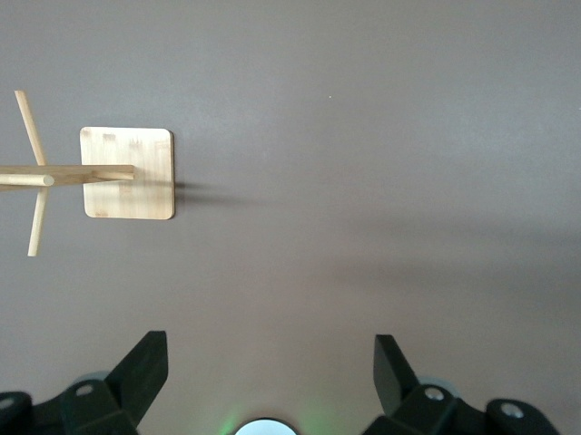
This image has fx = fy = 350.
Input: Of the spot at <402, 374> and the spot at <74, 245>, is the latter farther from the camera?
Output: yes
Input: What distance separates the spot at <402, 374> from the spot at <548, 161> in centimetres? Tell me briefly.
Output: roughly 67.5 cm
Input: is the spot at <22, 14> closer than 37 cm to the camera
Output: no
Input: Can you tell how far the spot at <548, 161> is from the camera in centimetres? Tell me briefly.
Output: Depth: 62.3 cm.
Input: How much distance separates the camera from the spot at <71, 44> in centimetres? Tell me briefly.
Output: Close to 59.7 cm.
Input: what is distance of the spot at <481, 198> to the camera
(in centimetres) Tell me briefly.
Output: 63.4 cm from the camera.
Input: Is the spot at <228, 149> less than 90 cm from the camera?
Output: yes
